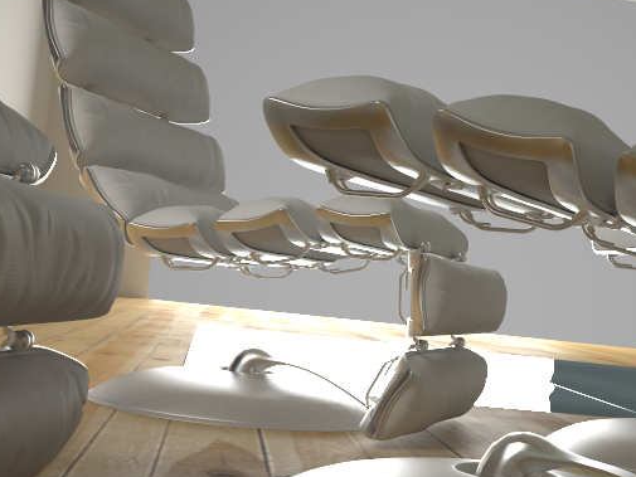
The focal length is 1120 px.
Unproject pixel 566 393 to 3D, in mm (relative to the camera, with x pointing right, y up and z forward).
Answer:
(697, -436, 3083)

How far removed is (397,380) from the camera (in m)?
1.66

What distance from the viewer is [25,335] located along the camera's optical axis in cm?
108

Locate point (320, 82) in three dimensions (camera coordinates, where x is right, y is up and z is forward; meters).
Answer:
(0.00, 0.14, 0.98)

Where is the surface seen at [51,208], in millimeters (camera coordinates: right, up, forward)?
(-223, 25, 967)

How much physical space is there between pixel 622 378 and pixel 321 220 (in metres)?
2.65

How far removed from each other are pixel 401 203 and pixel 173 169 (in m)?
0.55

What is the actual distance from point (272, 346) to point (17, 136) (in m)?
2.75

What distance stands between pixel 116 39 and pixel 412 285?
2.39 feet

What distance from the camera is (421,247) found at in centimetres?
179

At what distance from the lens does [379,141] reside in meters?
0.96

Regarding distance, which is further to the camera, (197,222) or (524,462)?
(197,222)

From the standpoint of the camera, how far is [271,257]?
194 cm

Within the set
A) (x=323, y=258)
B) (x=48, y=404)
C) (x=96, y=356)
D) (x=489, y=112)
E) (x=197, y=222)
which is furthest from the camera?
(x=96, y=356)

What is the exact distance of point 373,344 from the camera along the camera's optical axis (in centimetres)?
466

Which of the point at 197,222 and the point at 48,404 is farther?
the point at 197,222

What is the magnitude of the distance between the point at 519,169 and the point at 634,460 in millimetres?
930

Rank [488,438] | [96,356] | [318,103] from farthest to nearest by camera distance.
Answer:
[96,356] → [488,438] → [318,103]

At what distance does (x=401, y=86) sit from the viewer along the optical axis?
1.00 metres

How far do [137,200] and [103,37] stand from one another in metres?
0.31

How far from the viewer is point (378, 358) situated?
149 inches

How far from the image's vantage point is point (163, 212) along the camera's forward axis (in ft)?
6.00
